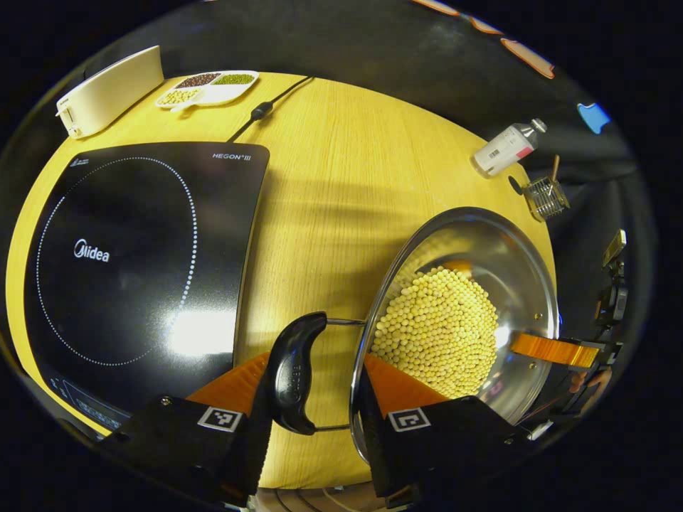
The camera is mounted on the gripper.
- Say the depth of the pot seen at (467, 284). Give it in meters.
= 0.220
- How far is point (378, 157) from where the picture was taken? Give it in meters.
= 0.259
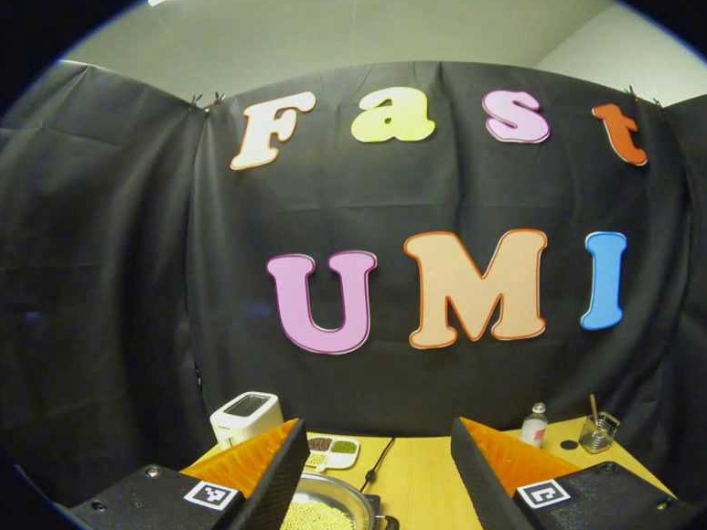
- Say the depth of the small bottle seen at (534, 426). Give it in meters.
= 0.434
- How far is the white toaster seen at (243, 417) from where the picture was taken? Give it in meters.
= 0.589
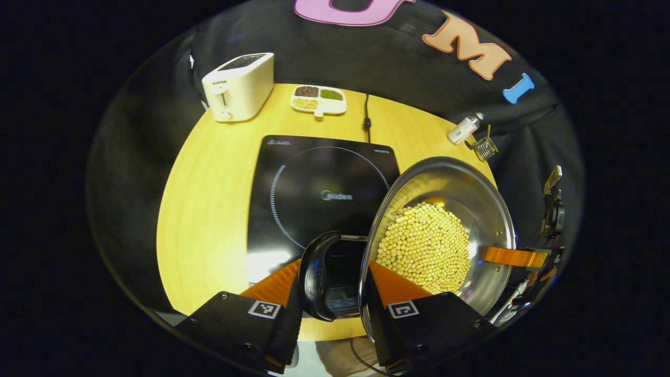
- Say the depth of point (214, 200). Give it in meters.
= 0.249
- How far is the black induction cooktop seen at (314, 178) from where the picture was taken? Give it in meters.
= 0.279
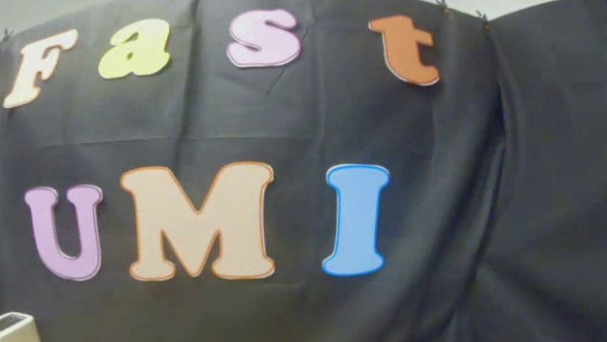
- Say the depth of point (486, 158). Give it in meters.
= 0.784
- How far is point (239, 270) from where the picture was taken? Give it in meters.
= 0.670
